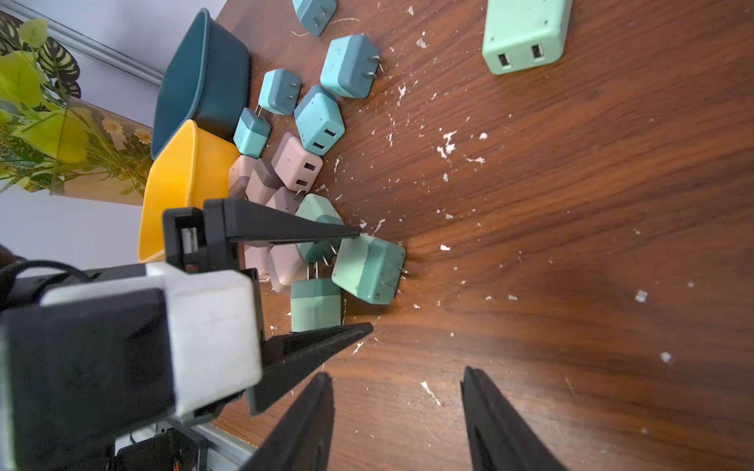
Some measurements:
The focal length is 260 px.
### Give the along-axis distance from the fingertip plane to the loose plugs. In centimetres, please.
around 20.9 centimetres

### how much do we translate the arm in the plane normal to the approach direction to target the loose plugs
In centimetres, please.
left 6.9 centimetres, up 7.0 centimetres

